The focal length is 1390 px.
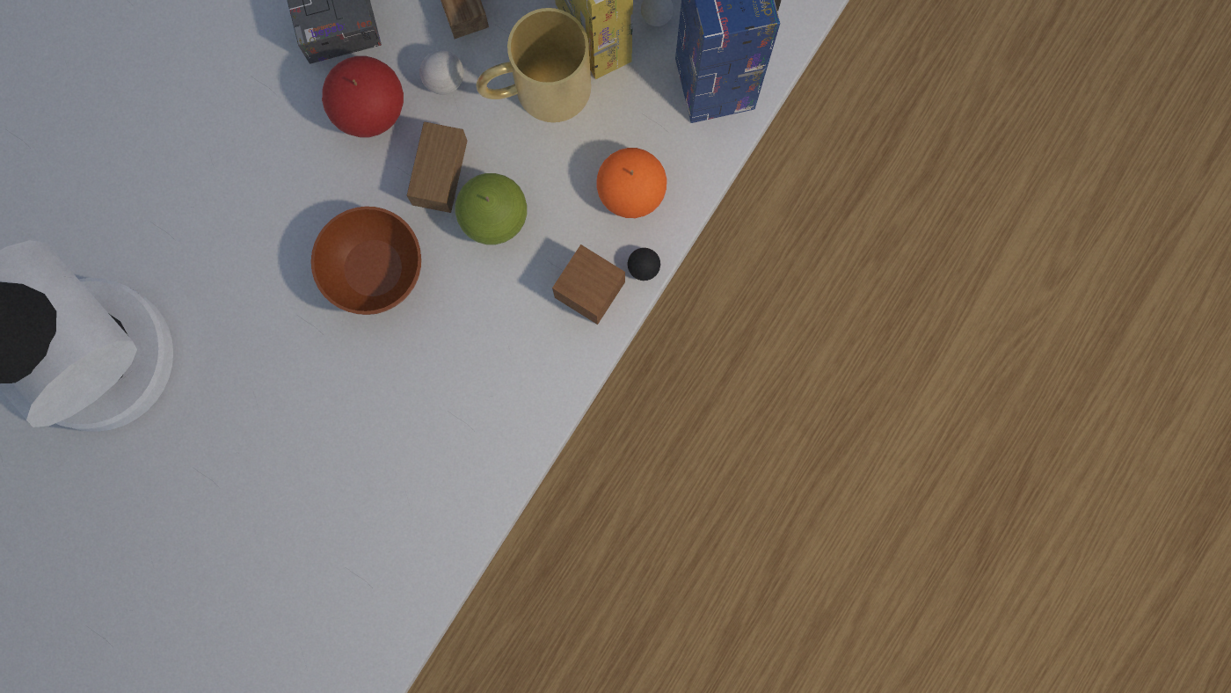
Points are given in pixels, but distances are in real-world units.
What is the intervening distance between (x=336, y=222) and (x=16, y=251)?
28.6 centimetres

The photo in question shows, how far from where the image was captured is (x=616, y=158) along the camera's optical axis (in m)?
1.307

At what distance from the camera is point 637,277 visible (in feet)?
4.351

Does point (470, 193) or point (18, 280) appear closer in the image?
point (18, 280)

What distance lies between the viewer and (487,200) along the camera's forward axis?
1291mm

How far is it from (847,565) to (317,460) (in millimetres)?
927

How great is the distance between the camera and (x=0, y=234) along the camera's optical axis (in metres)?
1.356

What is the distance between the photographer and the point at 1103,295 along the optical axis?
6.699 feet

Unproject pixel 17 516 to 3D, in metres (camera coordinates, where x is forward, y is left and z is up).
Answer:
(1.314, 0.567, -0.161)

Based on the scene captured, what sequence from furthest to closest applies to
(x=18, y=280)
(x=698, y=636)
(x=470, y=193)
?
1. (x=698, y=636)
2. (x=470, y=193)
3. (x=18, y=280)

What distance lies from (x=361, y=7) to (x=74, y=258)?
37.3cm

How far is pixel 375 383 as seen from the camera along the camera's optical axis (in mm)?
1332

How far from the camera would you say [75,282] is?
3.919 feet

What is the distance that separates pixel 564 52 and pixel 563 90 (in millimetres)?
104

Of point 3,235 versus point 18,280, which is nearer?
point 18,280

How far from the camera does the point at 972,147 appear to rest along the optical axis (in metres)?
2.077

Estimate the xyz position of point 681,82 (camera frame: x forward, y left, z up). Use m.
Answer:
(1.376, -0.065, 0.262)
